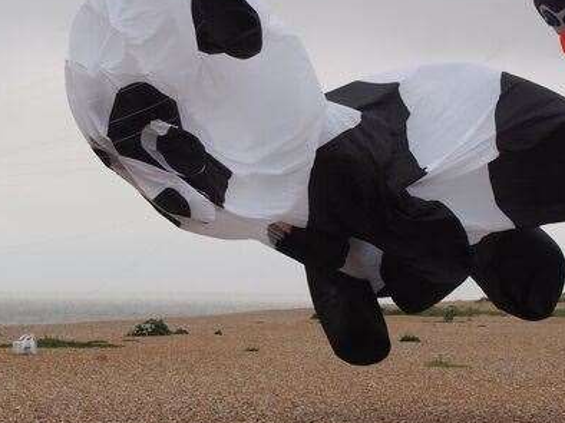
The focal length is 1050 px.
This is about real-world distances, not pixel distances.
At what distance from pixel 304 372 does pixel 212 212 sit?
7.98 metres

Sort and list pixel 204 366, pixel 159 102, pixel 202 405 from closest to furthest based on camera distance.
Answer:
pixel 159 102 → pixel 202 405 → pixel 204 366

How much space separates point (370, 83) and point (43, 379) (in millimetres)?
7106

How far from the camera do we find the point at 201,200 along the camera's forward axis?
740 centimetres

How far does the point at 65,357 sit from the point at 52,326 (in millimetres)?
19207

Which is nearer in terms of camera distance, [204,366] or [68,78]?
[68,78]

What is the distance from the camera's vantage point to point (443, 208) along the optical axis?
26.8 feet

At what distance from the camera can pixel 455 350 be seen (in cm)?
1898

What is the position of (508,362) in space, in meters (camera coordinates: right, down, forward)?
(3.61, 2.40, 16.58)

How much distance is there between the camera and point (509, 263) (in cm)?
937

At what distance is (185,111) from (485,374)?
8.60 m

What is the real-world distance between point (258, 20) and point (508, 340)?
49.3 ft

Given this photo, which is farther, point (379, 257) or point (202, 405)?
point (202, 405)

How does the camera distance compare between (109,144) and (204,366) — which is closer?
(109,144)

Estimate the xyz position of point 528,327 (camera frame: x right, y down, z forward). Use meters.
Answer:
(6.18, 2.92, 26.08)

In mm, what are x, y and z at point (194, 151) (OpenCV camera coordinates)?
(-630, -430, 7495)

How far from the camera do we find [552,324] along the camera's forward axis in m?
27.3

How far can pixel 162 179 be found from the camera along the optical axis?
7.47 meters

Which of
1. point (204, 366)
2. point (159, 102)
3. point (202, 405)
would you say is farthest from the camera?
point (204, 366)

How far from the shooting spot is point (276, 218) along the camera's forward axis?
7601mm

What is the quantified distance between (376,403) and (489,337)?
36.5ft

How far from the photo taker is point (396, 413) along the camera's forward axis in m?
10.9

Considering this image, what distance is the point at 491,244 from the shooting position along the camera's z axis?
935cm
